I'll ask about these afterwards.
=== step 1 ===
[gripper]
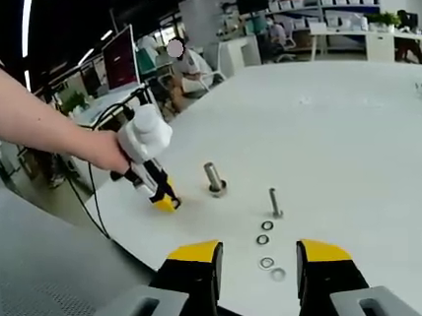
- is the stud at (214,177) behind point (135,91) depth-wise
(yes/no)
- no
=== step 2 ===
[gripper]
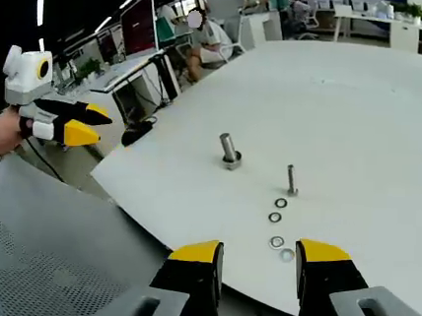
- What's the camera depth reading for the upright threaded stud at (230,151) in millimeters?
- ~368 millimetres
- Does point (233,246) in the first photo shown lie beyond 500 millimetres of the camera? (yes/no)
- no
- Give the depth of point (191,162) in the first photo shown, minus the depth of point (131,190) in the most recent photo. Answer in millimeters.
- 92 millimetres
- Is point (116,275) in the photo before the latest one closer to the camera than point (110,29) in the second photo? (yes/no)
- yes
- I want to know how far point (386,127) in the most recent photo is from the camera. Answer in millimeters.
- ~323 millimetres
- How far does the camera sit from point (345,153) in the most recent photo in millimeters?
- ~320 millimetres
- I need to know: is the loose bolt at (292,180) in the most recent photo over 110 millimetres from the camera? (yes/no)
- yes
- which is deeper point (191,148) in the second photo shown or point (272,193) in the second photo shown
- point (191,148) in the second photo shown
